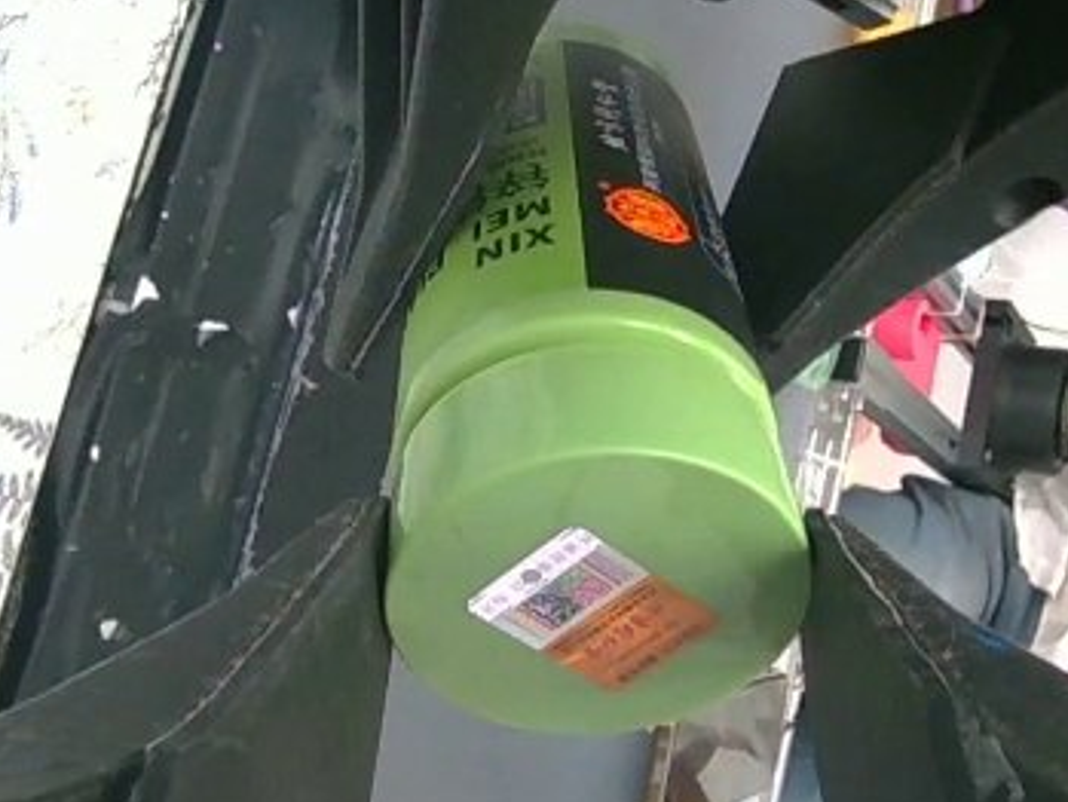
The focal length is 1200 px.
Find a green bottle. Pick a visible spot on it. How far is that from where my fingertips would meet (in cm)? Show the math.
Where the fingertips would meet: at (598, 536), depth: about 14.9 cm
Green bottle: at (595, 549), depth: about 13.1 cm
Forward = object depth - fingertip depth = 13.1 - 14.9 = -1.8 cm
Right of the fingertips: about 0.0 cm
Down from the fingertips: about -0.1 cm
Total distance = sqrt(forward^2 + right^2 + down^2) = sqrt((-1.8)^2 + 0.0^2 + (-0.1)^2) = 1.8 cm
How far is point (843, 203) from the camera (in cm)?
17.0
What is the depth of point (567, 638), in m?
0.140
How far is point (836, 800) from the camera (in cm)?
12.2
